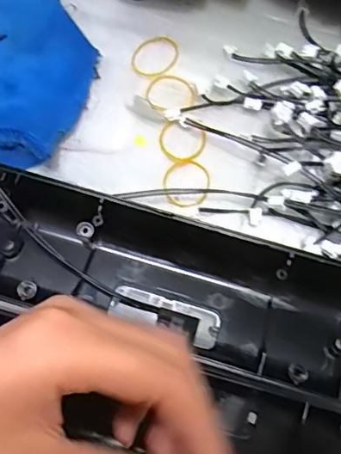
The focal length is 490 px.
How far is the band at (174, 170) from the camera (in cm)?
29.9
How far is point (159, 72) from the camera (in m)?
0.319
